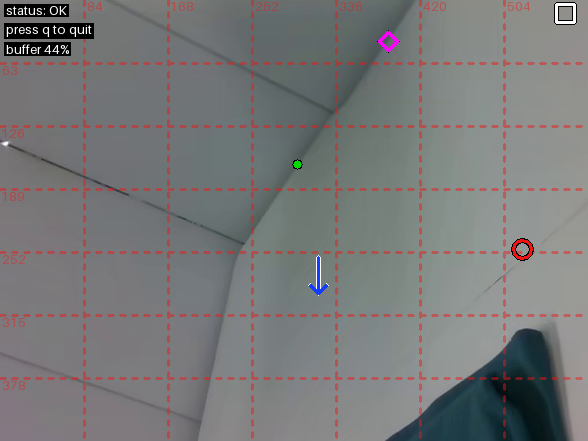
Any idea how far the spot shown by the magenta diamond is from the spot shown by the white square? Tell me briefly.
About 47.0 centimetres.
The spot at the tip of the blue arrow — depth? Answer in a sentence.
The camera is 86.6 centimetres from the spot at the tip of the blue arrow.
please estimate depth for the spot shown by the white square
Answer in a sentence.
I'd estimate 57.5 centimetres.
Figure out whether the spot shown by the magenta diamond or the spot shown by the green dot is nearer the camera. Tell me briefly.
Going with the spot shown by the magenta diamond.
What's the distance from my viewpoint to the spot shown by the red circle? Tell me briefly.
49.4 centimetres from the camera.
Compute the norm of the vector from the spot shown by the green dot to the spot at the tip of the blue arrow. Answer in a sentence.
It's about 40.8 centimetres.
